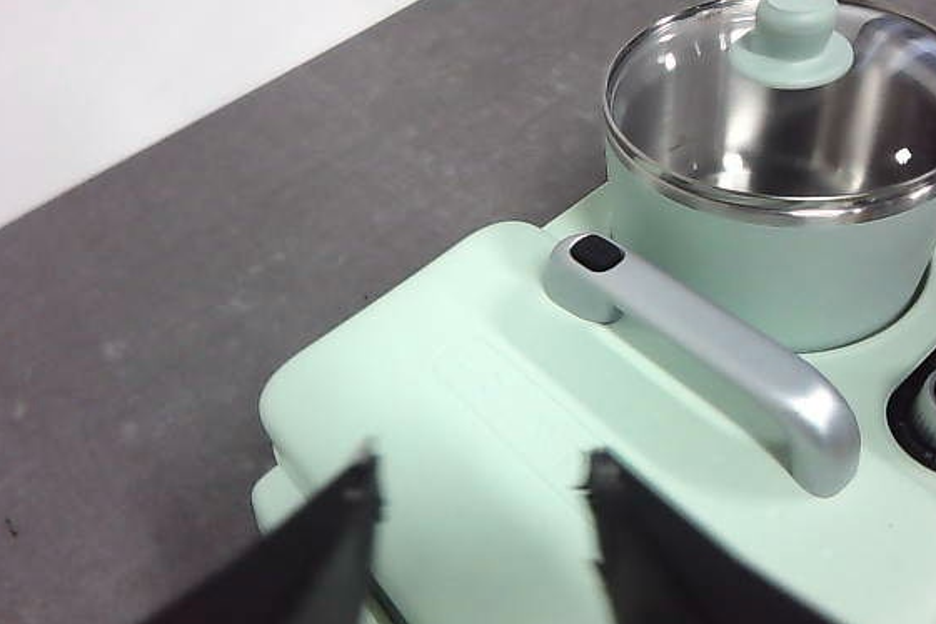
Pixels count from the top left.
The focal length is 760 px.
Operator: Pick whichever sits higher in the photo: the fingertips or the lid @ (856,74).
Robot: the lid @ (856,74)
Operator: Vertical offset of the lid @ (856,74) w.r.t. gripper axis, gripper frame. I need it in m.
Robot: 0.044 meters up
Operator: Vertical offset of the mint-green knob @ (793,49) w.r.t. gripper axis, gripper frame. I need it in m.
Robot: 0.055 meters up
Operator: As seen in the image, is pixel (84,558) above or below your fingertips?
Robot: below
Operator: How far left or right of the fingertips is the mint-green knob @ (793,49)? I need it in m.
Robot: 0.124 meters right
